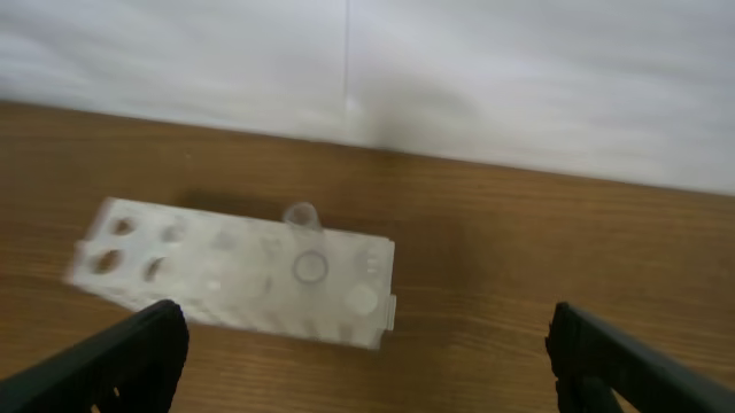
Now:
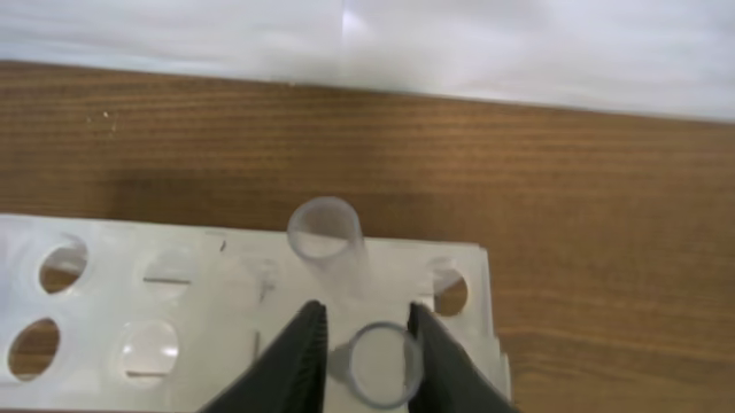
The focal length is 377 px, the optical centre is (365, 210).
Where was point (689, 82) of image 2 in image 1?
[588, 153]
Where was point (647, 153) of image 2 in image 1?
[562, 201]
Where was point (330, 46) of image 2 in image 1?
[337, 118]
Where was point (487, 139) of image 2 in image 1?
[444, 185]
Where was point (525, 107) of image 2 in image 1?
[475, 164]
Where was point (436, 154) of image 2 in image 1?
[406, 193]
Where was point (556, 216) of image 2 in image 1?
[488, 241]
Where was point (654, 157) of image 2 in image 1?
[567, 205]
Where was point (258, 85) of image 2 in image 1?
[287, 140]
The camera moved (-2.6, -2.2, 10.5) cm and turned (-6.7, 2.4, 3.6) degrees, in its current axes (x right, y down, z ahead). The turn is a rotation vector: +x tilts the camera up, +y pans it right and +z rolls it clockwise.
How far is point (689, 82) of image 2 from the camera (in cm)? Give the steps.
Match in image 1: (588, 153)
Lens distortion: small
With the camera's turn undone = (588, 153) rotated by (6.7, -2.4, -3.6) degrees = (567, 95)
Shift in x = 567 - 689 = -122 px
Pixels from centre = 567 - 365 = 202 px
Depth = (focal length · move right - pixels from centre · move ahead) / shift = (377 · (-2.6) - 202 · 10.5) / (-122) = (-980.2 - 2121) / (-122) = -3101.2 / (-122) = 25.4 cm
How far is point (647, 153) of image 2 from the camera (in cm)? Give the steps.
Match in image 1: (562, 201)
Lens distortion: small
With the camera's turn undone = (562, 201) rotated by (6.7, -2.4, -3.6) degrees = (542, 145)
Shift in x = 542 - 647 = -105 px
Pixels from centre = 542 - 365 = 177 px
Depth = (focal length · move right - pixels from centre · move ahead) / shift = (377 · (-2.6) - 177 · 10.5) / (-105) = (-980.2 - 1858.5) / (-105) = -2838.7 / (-105) = 27.0 cm
